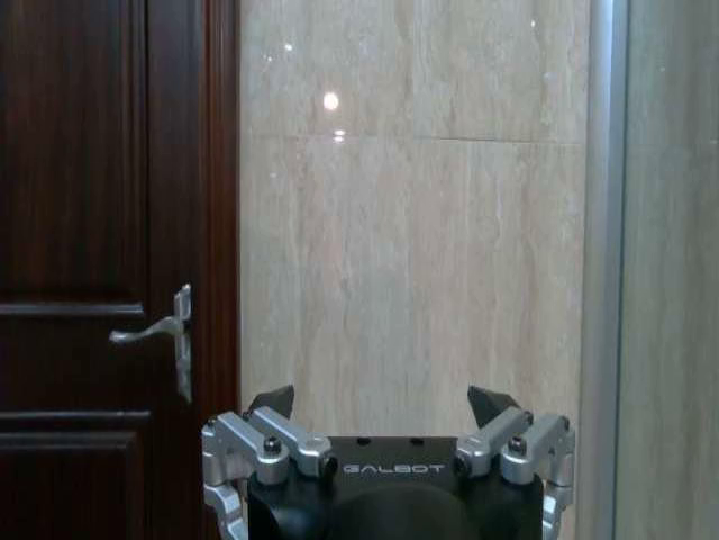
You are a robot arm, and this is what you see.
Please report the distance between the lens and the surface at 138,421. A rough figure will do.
63 cm

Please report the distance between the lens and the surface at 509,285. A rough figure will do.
55 cm

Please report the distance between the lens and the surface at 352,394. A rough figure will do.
54 cm

